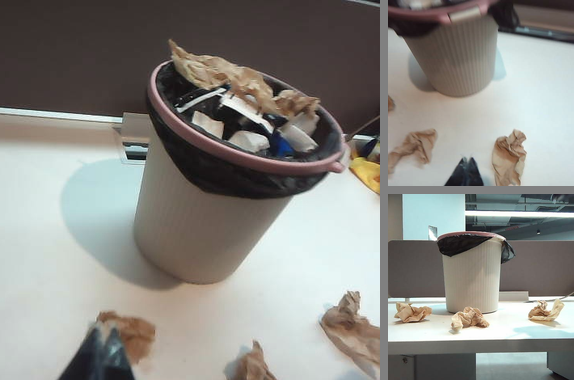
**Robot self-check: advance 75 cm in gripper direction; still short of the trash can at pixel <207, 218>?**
nope

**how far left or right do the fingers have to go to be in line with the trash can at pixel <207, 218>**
It comes to 8.9 cm to the right.

